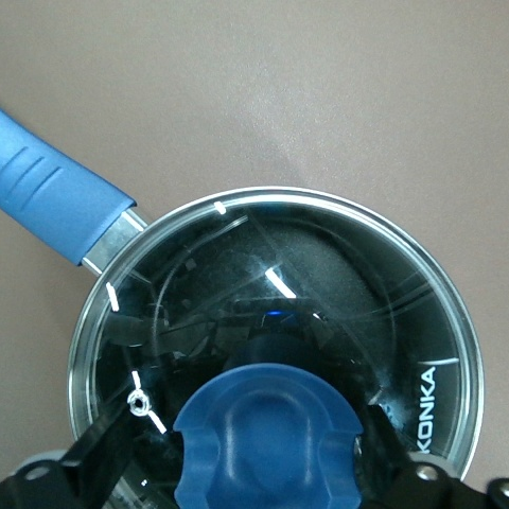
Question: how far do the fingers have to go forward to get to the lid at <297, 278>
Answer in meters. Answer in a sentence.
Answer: Along the gripper's pointing direction, the lid at <297, 278> lies ahead of the fingertips by 0.026m.

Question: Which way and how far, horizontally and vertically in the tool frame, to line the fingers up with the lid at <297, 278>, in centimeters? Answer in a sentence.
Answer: The sideways and vertical offset from the gripper's axis to the lid at <297, 278> is 2.1cm to the right and 5.2cm up.

